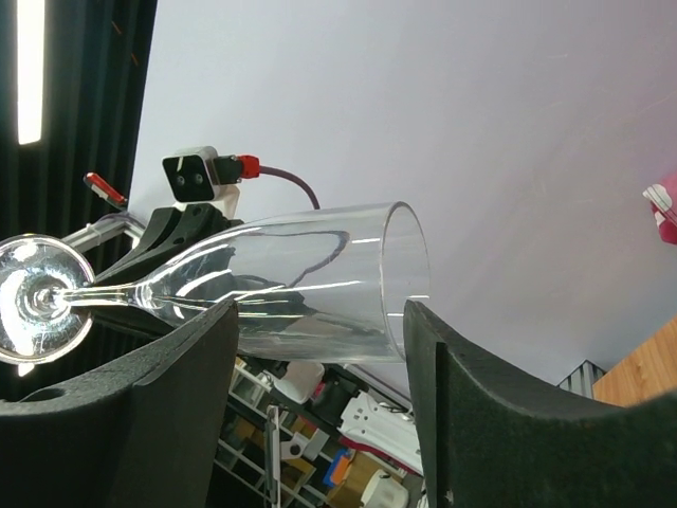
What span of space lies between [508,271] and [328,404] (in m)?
0.359

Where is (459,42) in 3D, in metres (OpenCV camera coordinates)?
(0.167, -0.290, 0.621)

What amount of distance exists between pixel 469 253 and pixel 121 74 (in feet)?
7.477

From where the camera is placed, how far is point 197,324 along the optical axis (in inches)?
4.69

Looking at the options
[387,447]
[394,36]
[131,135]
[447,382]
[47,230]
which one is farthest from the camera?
[131,135]

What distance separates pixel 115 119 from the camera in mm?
2482

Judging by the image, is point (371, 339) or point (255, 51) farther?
point (255, 51)

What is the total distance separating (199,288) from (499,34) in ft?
1.876

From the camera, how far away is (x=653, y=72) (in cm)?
55.8

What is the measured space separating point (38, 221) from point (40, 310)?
8.419ft

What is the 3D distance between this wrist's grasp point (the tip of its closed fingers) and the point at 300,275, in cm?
3.7

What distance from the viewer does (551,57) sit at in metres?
0.590

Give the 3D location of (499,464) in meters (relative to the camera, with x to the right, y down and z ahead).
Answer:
(0.022, 0.028, 0.061)

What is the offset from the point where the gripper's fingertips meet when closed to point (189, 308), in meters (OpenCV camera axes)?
(-0.062, 0.006, 0.058)

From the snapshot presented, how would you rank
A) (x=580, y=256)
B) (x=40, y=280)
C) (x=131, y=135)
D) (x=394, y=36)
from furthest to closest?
1. (x=131, y=135)
2. (x=580, y=256)
3. (x=394, y=36)
4. (x=40, y=280)

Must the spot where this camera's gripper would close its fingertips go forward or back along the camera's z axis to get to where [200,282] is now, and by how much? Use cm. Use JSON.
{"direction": "forward", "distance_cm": 5.8}

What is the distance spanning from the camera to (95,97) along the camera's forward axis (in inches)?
89.51

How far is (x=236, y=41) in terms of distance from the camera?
2.422 ft

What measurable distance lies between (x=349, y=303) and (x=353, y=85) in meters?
0.596

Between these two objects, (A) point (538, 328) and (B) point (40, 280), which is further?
(A) point (538, 328)

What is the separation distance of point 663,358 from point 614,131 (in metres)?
0.304

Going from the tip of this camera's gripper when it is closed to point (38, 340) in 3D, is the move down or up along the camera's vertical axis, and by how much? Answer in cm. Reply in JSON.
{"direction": "down", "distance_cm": 2.8}

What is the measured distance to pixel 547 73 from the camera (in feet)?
1.969

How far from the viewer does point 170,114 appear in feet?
2.791

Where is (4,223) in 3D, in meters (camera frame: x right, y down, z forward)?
(-1.615, -0.146, 2.176)

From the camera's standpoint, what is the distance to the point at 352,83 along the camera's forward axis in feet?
2.296

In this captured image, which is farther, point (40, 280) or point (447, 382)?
point (40, 280)
